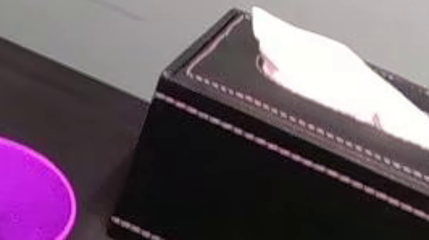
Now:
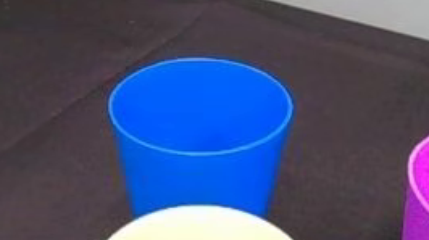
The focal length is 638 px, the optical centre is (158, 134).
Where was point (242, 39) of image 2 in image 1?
out of view
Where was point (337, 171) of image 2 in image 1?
out of view
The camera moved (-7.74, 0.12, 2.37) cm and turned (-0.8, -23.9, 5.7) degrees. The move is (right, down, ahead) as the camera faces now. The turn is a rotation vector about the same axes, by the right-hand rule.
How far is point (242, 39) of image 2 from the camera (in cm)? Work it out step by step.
In image 1: out of view, so can't triangulate
Depth by eye ≈ 44.2 cm
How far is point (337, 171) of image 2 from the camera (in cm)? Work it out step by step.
In image 1: out of view, so can't triangulate
Depth by eye ≈ 32.0 cm
